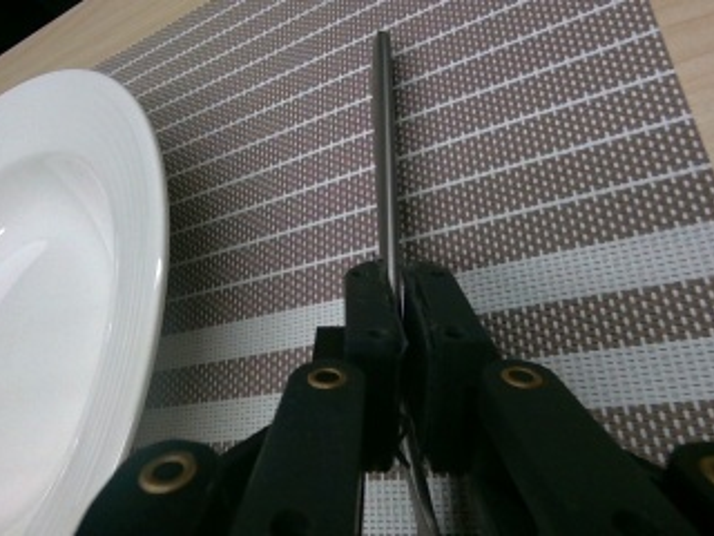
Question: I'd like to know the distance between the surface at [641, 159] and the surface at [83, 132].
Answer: Approximately 16.7 cm

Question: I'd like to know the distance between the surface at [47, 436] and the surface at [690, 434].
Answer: Approximately 17.7 cm

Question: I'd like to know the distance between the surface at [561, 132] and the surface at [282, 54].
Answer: Approximately 10.7 cm

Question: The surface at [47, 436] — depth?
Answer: Approximately 15.6 cm

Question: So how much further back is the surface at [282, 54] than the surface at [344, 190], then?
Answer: Approximately 3.5 cm

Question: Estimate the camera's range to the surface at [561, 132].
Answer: Approximately 11.8 cm

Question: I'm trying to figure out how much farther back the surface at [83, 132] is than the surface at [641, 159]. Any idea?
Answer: Approximately 5.6 cm

